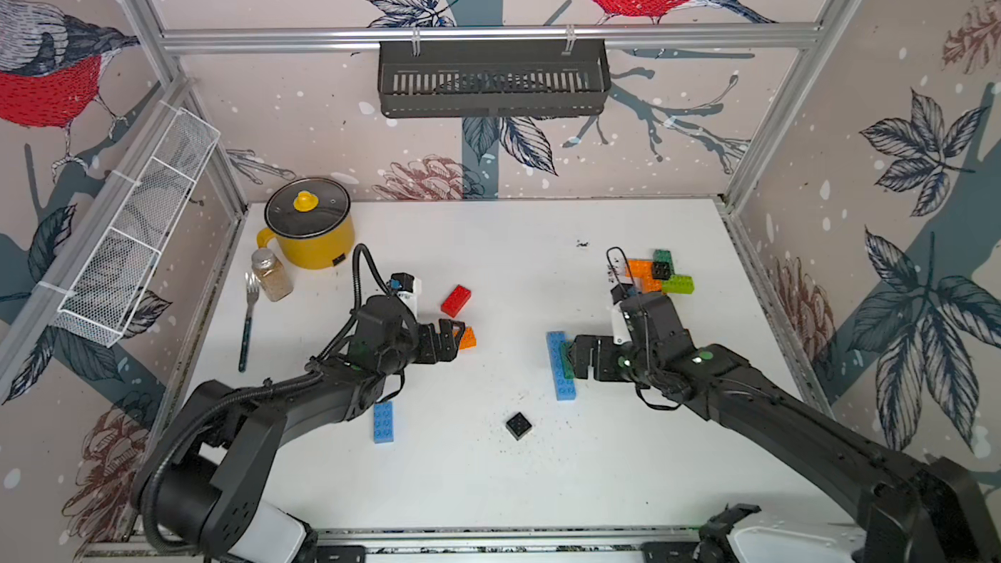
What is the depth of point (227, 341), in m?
0.991
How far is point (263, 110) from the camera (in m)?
1.083
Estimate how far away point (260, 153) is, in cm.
117.3
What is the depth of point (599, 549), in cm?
77.8
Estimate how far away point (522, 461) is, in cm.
85.5
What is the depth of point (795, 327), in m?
1.049
